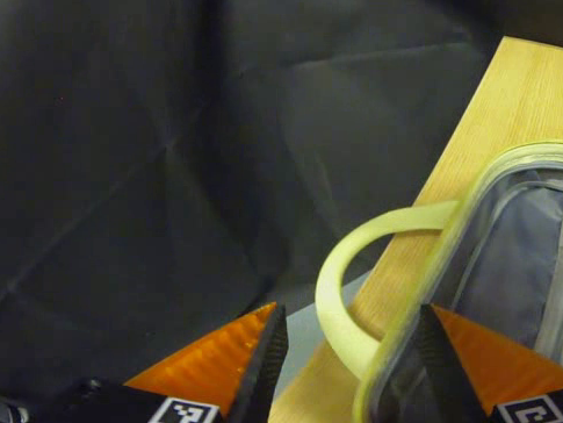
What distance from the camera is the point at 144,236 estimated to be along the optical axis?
0.644 m

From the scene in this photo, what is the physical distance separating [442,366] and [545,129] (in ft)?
1.047

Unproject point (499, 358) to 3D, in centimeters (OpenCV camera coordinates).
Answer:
(6.5, 5.6, 9.5)

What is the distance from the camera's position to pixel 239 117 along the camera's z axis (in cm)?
65.8

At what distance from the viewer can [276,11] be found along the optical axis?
1.734 feet

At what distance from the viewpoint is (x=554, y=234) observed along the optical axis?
0.613ft

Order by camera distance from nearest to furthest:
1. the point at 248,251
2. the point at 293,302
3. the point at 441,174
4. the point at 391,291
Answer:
the point at 391,291 → the point at 441,174 → the point at 248,251 → the point at 293,302

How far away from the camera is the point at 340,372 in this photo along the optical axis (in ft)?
0.657

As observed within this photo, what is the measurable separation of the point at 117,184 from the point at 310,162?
36.3 cm

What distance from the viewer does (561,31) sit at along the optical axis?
363 mm

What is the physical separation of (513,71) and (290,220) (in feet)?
1.871

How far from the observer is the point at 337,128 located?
2.139 feet

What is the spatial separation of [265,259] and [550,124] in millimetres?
697

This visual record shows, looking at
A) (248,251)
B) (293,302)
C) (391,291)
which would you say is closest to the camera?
(391,291)

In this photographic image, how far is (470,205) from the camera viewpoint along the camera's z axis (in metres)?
0.189

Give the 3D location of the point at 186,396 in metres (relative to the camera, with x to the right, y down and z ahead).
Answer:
(-0.028, 0.058, 0.089)

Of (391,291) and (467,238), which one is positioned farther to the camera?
(391,291)

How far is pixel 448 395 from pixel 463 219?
4.91 inches

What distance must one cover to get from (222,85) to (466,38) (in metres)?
0.426

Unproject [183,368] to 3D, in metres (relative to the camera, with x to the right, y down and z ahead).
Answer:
(-0.032, 0.056, 0.105)

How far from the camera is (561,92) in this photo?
324 millimetres

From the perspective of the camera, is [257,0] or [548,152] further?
[257,0]
